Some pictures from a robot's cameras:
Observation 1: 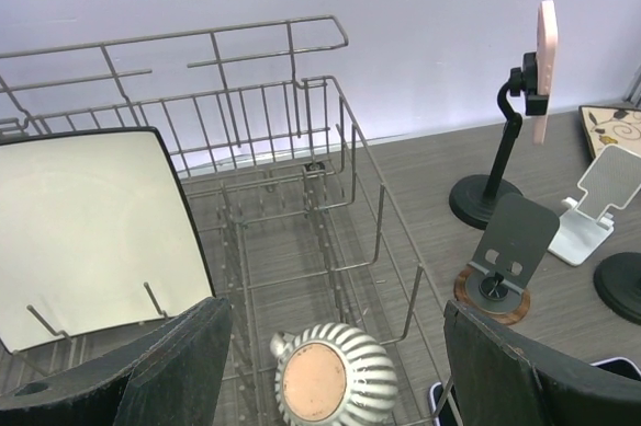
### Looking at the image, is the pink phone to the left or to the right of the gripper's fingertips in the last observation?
right

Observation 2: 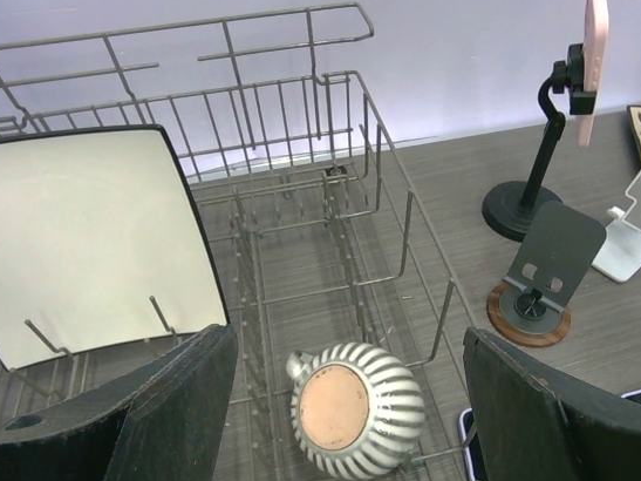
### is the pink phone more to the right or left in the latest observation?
right

